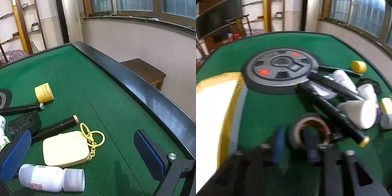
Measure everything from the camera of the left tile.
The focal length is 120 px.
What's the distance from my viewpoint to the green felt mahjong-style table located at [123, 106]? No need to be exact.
roughly 22 centimetres
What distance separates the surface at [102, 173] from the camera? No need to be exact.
roughly 13 centimetres
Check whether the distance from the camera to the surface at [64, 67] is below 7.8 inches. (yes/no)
no
